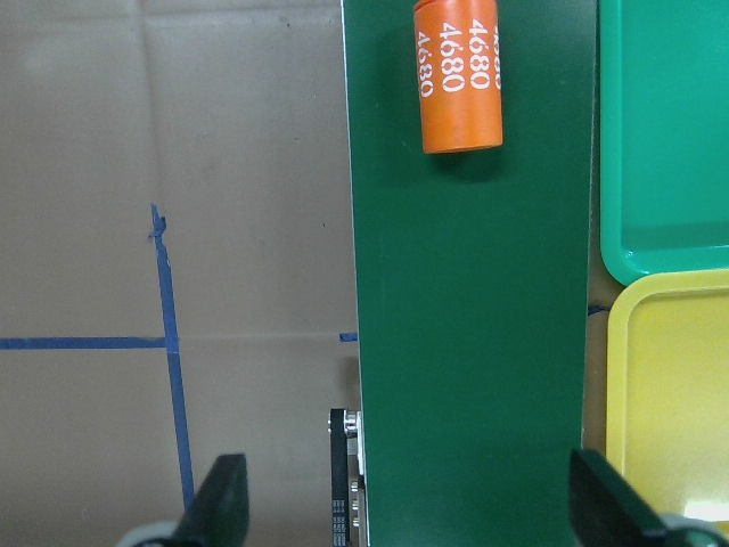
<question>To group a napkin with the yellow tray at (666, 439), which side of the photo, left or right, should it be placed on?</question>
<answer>Right.</answer>
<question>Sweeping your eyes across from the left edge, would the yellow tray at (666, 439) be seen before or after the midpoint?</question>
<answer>After.</answer>
